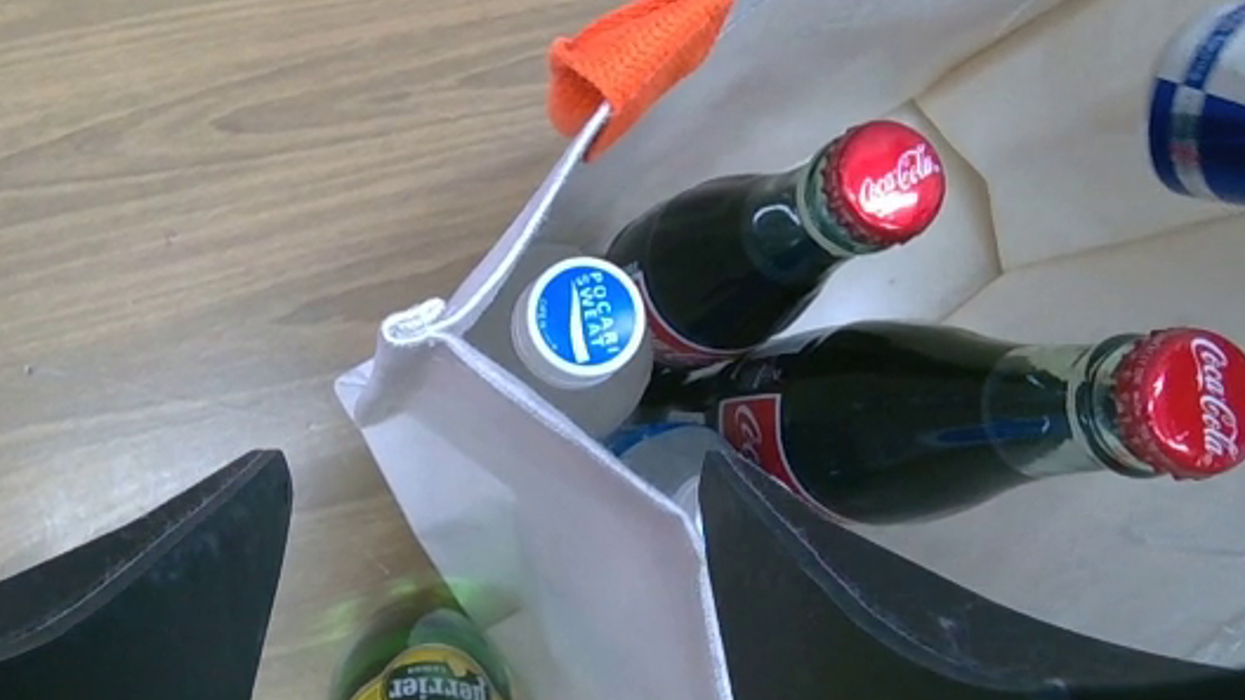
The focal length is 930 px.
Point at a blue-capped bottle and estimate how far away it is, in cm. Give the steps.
Pixel: (1215, 107)
Endpoints: (1214, 10), (1214, 199)
Size in the image = 199 − 10 = 189 px
True size ≈ 4.8 cm
Depth = focal length × true size ÷ size in the image = 930 × 4.8 ÷ 189 = 23.6 cm
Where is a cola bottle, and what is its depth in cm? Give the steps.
Pixel: (890, 420)
Endpoints: (947, 328), (967, 506)
Size in the image = √((967 − 947)² + (506 − 328)²) = 179 px
True size ≈ 4.5 cm
Depth = focal length × true size ÷ size in the image = 930 × 4.5 ÷ 179 = 23.4 cm
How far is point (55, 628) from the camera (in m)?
0.079
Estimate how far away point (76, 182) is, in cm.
40.4
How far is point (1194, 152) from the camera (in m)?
0.236
